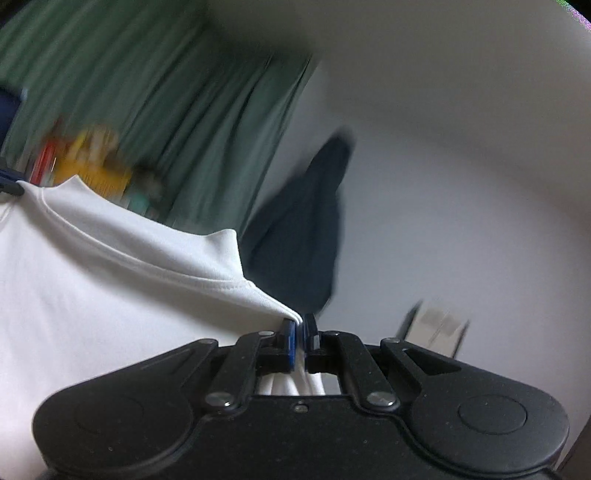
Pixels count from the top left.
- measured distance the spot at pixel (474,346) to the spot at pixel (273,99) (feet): 5.6
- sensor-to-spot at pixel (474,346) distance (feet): 4.0
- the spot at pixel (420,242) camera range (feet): 4.5
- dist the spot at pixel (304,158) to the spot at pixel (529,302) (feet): 5.3
